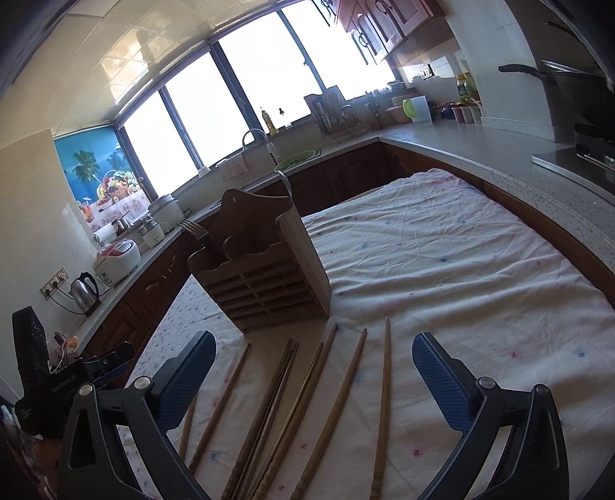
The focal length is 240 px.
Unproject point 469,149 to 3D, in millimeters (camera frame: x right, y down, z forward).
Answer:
(385, -282, 436)

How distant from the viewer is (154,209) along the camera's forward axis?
1.618 meters

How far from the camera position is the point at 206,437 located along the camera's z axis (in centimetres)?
19.5

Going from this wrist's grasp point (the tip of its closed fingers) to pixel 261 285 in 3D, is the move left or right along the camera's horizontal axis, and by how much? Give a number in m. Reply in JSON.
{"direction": "left", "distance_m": 0.061}

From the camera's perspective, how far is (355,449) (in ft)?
0.478

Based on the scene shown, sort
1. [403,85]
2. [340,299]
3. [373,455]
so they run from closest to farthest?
[373,455] < [340,299] < [403,85]

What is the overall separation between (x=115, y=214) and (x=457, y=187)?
2.342 m

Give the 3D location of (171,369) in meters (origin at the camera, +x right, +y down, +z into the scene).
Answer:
(-0.055, 0.041, 0.074)

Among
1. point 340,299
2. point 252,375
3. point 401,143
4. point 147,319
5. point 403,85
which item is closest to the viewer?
point 252,375

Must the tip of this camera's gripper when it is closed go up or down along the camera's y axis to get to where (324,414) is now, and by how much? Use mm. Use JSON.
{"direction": "down", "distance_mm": 101}

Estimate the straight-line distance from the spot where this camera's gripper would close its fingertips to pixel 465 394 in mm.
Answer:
87

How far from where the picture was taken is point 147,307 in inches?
40.96

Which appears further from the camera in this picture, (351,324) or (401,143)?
(401,143)

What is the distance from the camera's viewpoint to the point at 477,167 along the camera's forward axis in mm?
352

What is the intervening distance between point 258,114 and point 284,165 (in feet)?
2.261

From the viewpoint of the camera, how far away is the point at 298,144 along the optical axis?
1.632 m

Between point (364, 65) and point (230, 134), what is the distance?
129.9cm

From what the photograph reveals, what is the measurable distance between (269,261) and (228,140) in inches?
80.04

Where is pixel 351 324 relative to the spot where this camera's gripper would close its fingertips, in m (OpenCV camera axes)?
(0.043, 0.034, 0.137)

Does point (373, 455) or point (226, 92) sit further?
point (226, 92)

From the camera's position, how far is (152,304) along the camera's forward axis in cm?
107.9

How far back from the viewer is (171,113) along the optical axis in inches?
63.54

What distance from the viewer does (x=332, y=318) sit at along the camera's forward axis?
11.32 inches

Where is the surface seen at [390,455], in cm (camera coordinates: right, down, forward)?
(5.9, 14.7, 13.0)

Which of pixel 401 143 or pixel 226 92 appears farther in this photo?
pixel 226 92

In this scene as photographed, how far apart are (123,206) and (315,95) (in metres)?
1.913

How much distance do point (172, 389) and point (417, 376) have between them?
190 millimetres
